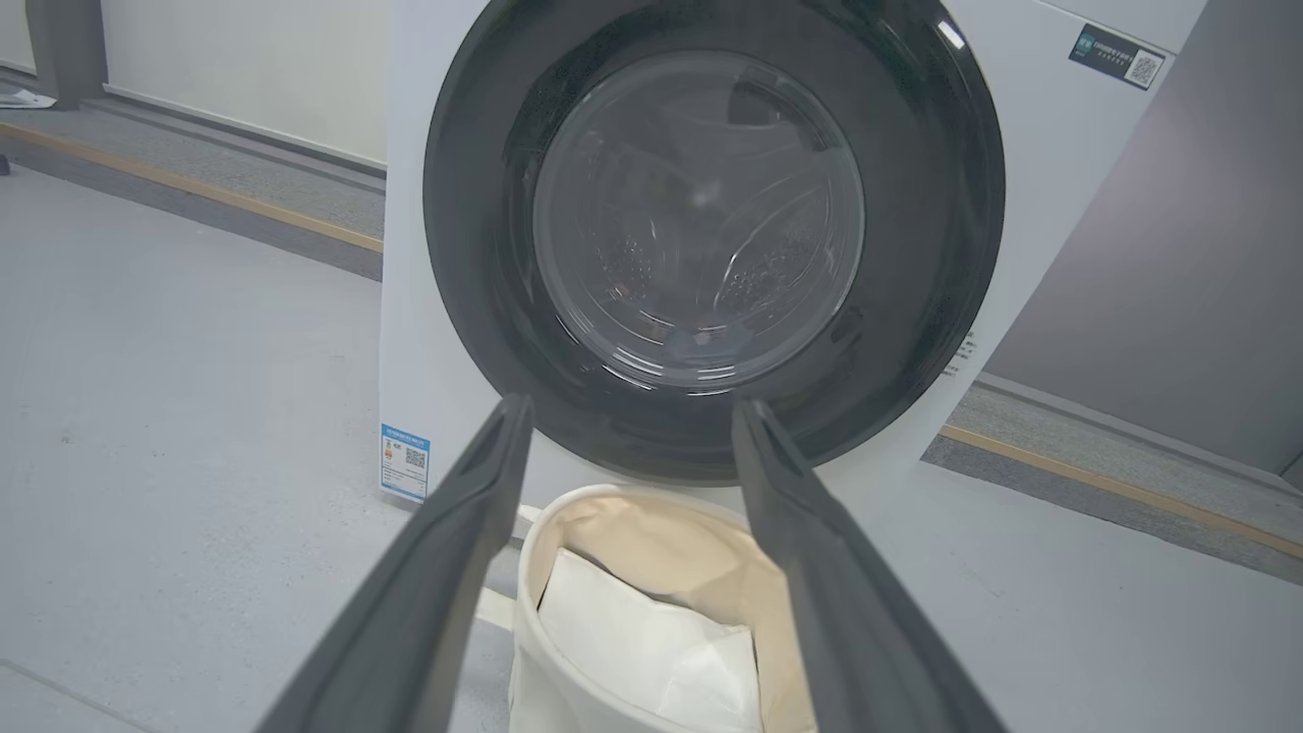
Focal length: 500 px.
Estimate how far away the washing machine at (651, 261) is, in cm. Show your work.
Physical span ≈ 62.9 cm
Edges: (384, 261), (1051, 261)
Span in pixels = 1051 − 384 = 667 px
Depth = focal length × physical span / span in pixels = 500 × 62.9 / 667 = 47.2 cm
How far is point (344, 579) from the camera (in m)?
0.604
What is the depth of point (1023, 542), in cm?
101.6
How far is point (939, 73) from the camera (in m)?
0.335
